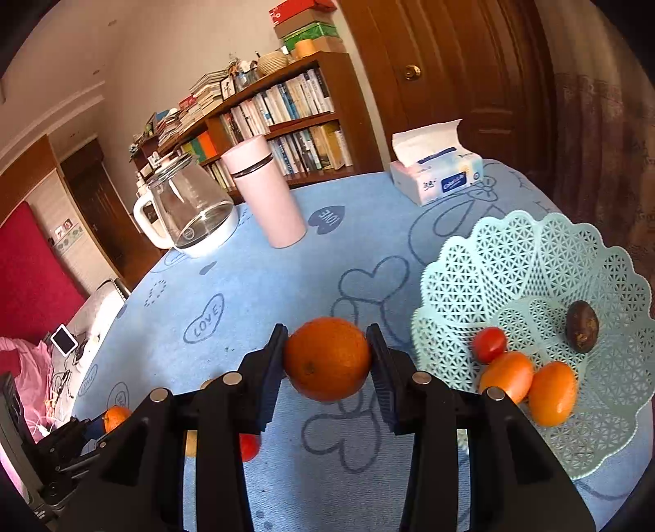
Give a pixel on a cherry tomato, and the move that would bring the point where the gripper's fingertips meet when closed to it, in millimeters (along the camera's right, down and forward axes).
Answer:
(489, 344), offset (116, 18, 16)

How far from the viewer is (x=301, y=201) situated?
46.7 centimetres

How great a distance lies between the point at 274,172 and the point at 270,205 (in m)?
0.045

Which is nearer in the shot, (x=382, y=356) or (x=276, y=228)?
(x=382, y=356)

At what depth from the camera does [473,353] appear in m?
0.156

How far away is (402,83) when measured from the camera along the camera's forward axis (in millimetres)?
807

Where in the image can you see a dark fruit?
(582, 332)

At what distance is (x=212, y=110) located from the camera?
1.072m

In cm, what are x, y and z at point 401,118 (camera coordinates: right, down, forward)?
(33.6, -65.4, 92.9)

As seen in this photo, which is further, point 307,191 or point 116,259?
point 116,259

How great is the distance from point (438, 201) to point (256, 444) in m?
0.357

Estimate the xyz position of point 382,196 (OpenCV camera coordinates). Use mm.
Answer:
(94, -116, 388)

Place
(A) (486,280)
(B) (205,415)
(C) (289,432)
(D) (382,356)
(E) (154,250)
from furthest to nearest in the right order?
(E) (154,250)
(A) (486,280)
(C) (289,432)
(D) (382,356)
(B) (205,415)

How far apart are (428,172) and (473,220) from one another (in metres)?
0.092

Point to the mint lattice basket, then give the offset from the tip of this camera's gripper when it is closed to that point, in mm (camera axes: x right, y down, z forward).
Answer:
[512,262], offset (172, -42, 56)

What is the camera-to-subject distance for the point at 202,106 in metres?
1.075

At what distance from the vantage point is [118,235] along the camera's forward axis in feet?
11.805

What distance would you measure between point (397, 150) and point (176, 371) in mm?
418

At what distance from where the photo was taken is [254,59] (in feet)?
2.802

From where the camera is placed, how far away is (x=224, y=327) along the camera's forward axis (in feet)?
0.928
